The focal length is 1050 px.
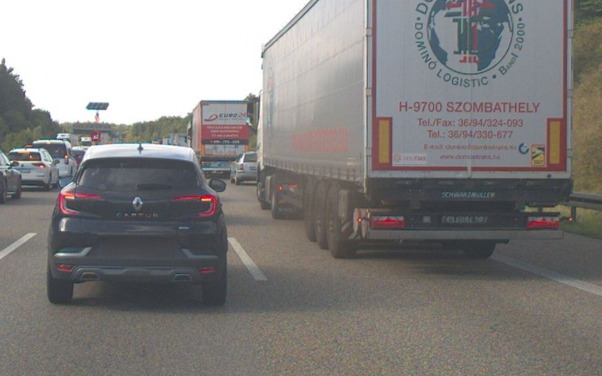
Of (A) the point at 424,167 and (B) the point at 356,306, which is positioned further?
(A) the point at 424,167

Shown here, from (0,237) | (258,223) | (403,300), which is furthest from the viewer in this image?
(258,223)

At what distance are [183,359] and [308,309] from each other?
2.84m

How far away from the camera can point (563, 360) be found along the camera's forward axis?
320 inches

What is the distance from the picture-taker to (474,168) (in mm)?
12832

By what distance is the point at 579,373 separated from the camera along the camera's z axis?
7.74m

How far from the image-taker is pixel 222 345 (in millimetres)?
8508

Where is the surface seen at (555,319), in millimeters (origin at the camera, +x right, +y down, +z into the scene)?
(2369, 1172, 10173)

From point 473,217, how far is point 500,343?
436 cm

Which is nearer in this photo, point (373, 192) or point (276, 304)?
point (276, 304)

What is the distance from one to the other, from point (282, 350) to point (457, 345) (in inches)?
57.3

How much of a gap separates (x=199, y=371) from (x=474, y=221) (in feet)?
21.4

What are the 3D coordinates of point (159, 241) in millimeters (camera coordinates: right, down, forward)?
(-1329, 484, 9826)

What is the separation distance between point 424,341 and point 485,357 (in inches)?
28.7

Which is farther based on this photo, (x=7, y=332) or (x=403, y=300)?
(x=403, y=300)

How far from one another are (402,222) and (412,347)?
4.25m

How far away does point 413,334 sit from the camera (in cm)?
921

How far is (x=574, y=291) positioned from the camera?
1239 cm

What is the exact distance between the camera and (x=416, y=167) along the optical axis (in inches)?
502

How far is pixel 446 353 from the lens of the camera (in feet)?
27.2

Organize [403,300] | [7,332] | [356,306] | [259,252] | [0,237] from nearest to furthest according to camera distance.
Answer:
[7,332], [356,306], [403,300], [259,252], [0,237]

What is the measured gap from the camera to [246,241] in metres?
17.7

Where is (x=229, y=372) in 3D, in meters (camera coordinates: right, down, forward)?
(-0.50, 1.23, 7.42)
